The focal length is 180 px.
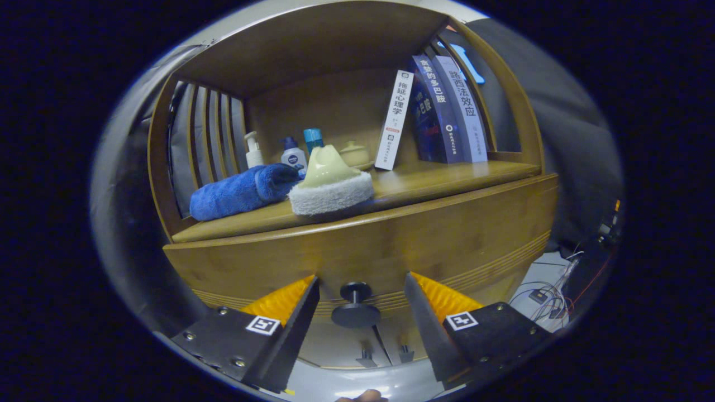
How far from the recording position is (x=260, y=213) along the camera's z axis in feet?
0.610

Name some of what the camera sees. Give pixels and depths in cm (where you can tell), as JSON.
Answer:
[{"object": "countertop", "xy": [447, 179], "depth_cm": 16.5}, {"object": "drawer knob", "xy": [356, 304]}]

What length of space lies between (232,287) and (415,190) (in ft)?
0.758

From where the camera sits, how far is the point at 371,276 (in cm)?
14.5

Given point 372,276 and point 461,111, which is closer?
point 372,276

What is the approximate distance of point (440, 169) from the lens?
236 millimetres

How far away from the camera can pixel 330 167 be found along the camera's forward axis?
0.139m

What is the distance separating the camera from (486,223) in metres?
0.138

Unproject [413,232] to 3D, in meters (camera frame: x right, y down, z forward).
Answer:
(0.039, 0.021, 0.136)

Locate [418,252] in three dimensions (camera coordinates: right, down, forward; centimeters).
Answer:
(4.6, 4.2, 14.1)

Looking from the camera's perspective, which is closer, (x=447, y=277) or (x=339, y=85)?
(x=447, y=277)

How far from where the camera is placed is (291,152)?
0.392 metres

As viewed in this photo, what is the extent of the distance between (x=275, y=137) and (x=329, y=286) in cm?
48.5

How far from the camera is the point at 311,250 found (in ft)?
0.451

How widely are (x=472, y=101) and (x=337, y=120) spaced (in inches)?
13.72

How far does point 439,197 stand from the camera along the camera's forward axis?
5.89 inches

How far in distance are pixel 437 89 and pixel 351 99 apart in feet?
0.896

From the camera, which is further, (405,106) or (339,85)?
(339,85)
